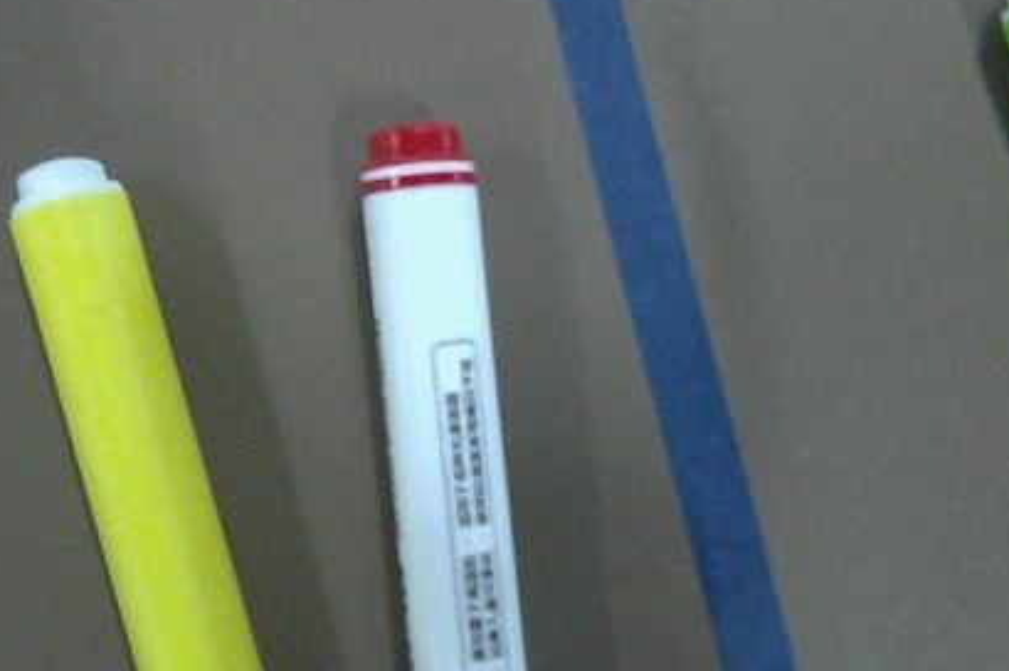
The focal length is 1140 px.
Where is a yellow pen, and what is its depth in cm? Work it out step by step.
Pixel: (72, 223)
Edges: (90, 499), (204, 466)
Apparent size = √((204 − 90)² + (499 − 466)²) = 119 px
Real size ≈ 1.5 cm
Depth = focal length × real size ÷ apparent size = 1140 × 1.5 ÷ 119 = 14.4 cm
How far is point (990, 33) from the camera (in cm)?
16.4
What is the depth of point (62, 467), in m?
0.16
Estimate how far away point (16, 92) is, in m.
0.17
